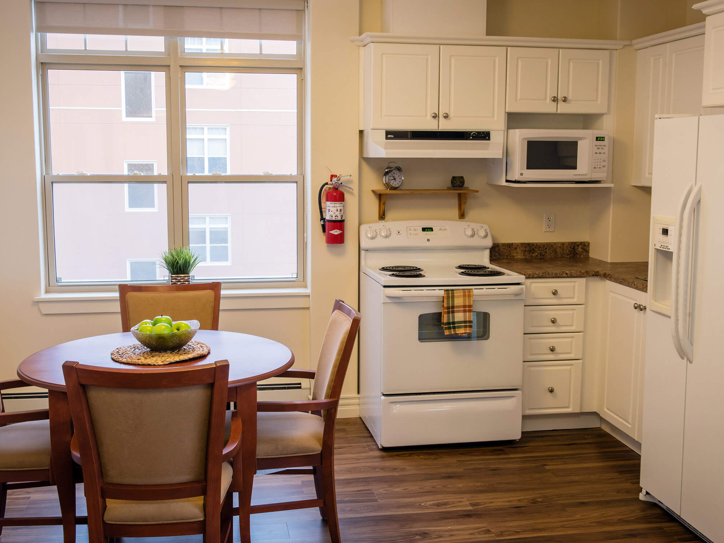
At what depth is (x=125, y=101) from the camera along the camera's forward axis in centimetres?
402

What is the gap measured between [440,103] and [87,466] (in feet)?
8.65

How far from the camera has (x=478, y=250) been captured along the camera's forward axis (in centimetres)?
424

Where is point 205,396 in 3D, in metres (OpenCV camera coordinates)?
(-0.43, 0.34, 1.96)

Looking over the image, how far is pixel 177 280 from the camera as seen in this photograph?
151 inches

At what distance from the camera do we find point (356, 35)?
3.91 metres

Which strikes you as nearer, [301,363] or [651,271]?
[651,271]

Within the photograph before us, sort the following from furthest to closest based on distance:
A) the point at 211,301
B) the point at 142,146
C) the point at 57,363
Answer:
the point at 142,146 → the point at 211,301 → the point at 57,363

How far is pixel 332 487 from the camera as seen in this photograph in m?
2.68

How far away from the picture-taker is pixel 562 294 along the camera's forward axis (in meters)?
3.85

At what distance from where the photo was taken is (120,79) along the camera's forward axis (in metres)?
4.00

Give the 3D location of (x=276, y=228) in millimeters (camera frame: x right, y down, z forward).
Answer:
(-508, -251, 4245)

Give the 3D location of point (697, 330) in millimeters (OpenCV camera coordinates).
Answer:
(1242, 218, 2642)

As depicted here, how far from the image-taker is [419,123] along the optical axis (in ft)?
12.6

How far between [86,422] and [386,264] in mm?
2409

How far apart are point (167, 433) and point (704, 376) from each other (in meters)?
1.91

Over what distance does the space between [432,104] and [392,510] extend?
82.3 inches

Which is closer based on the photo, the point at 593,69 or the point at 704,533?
the point at 704,533

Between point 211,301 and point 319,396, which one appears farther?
point 211,301

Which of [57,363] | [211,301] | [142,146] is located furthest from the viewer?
[142,146]

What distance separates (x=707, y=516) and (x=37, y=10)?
13.0 feet

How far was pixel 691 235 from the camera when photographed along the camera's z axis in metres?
2.61

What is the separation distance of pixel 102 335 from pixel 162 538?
3.00 feet
